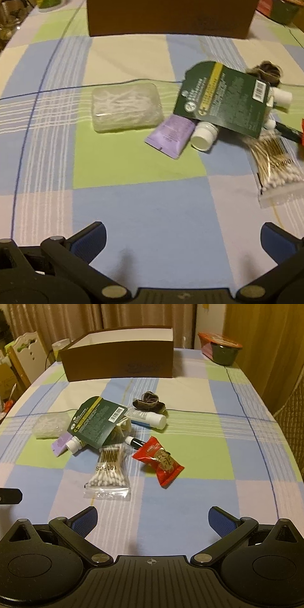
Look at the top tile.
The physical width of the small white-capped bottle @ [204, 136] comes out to 27 mm.
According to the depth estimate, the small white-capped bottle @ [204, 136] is 263 mm from the camera.
